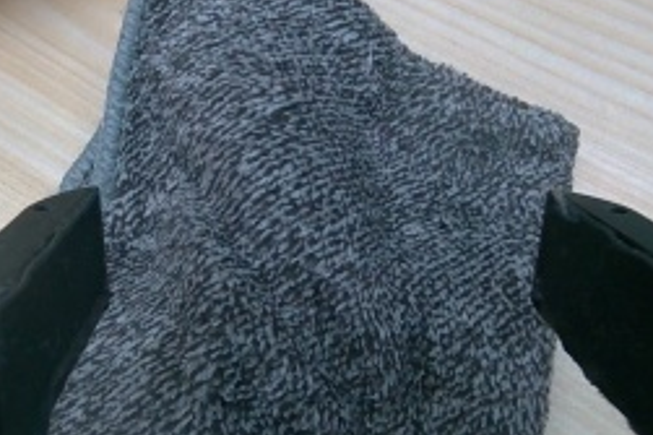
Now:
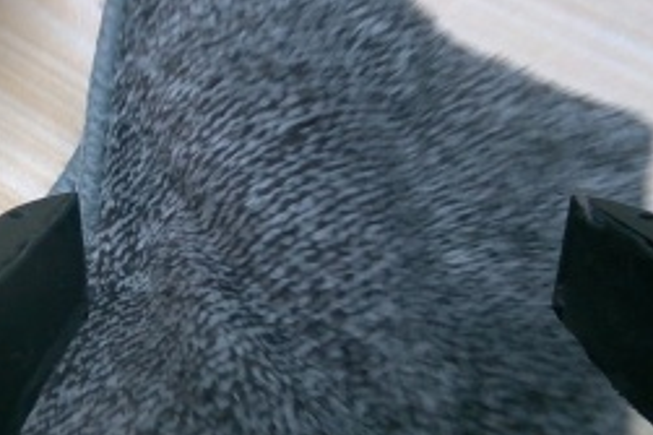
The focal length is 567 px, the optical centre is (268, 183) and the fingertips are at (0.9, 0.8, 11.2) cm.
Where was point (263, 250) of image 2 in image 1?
[251, 207]
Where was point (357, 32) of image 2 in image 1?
[332, 39]
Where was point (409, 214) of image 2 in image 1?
[373, 189]
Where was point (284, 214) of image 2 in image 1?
[269, 177]
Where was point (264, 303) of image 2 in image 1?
[250, 251]
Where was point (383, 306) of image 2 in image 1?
[348, 253]
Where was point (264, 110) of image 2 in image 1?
[254, 96]
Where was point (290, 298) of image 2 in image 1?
[272, 245]
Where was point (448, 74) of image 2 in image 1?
[406, 76]
